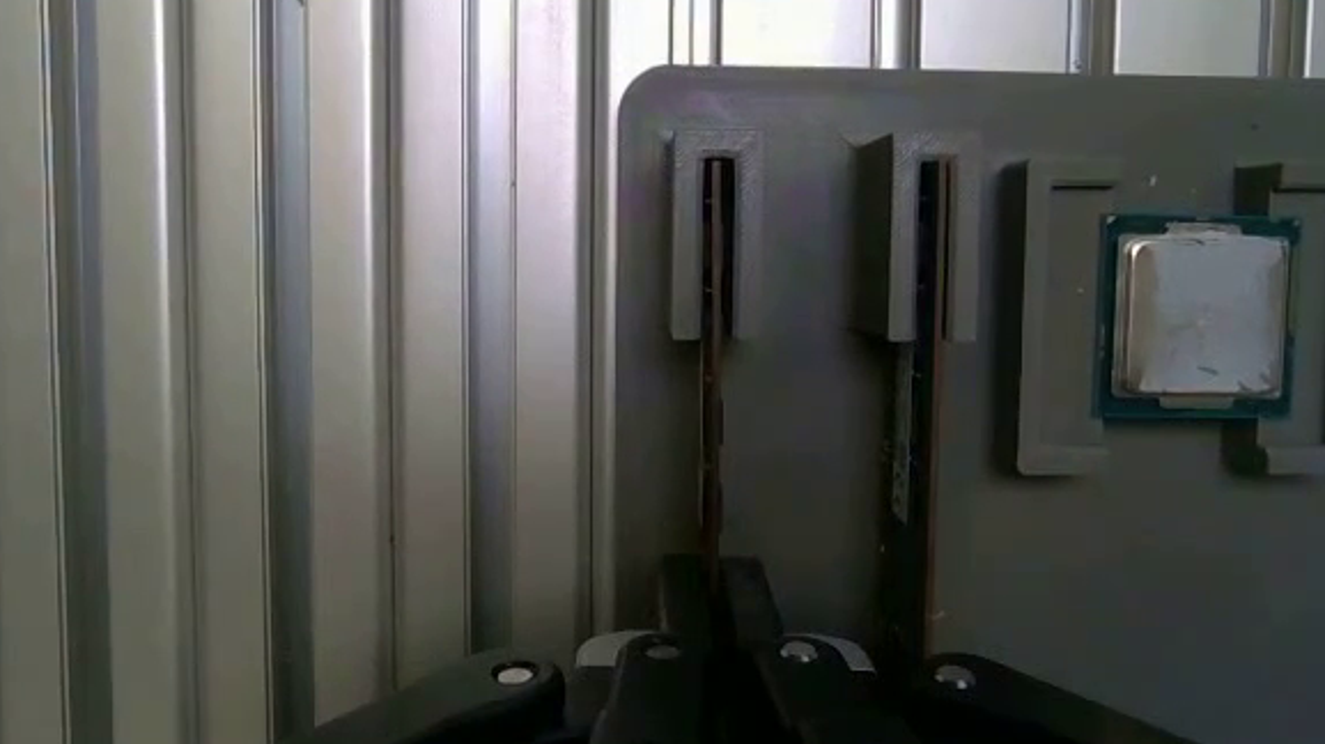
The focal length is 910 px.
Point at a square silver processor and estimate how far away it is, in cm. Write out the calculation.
Location: (1199, 285)
Edges: (1197, 406), (1205, 227)
Apparent size = √((1205 - 1197)² + (406 - 227)²) = 179 px
True size ≈ 3.3 cm
Distance = focal length × true size / apparent size = 910 × 3.3 / 179 = 16.8 cm
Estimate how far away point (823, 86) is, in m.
0.170
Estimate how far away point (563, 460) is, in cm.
17.8
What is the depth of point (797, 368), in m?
0.172
